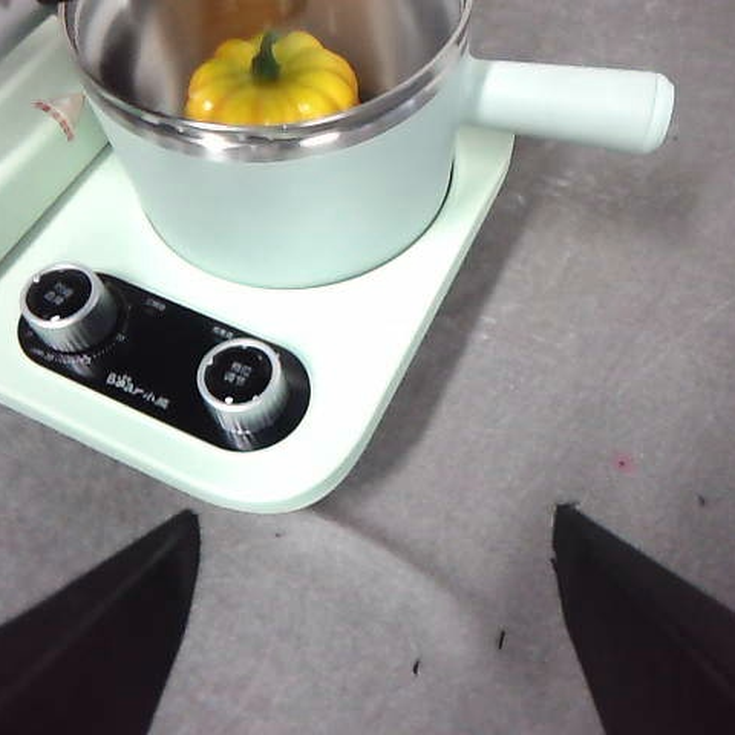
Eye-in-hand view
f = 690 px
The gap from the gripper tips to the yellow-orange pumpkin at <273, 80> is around 23.7 centimeters.
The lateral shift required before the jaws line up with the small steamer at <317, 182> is 2.1 centimeters left.
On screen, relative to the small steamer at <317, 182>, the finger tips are lower.
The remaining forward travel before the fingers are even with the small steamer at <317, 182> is 15.5 centimeters.
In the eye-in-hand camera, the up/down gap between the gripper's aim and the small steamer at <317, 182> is 4.3 centimeters up.
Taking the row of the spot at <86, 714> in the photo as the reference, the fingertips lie above it.
